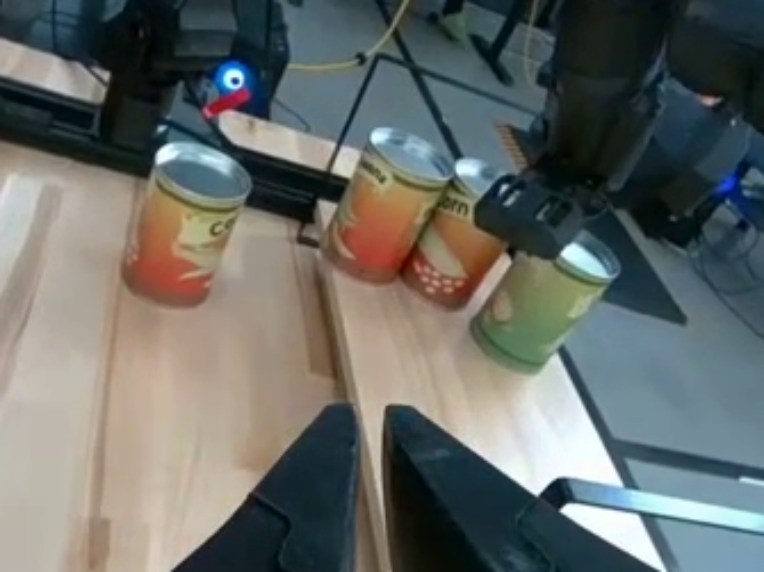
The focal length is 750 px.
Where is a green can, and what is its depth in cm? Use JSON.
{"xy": [543, 292], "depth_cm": 53.7}
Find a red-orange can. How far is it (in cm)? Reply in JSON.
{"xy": [199, 185], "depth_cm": 49.1}
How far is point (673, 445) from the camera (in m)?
2.11
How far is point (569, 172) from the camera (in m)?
0.45
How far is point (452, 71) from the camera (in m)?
3.88
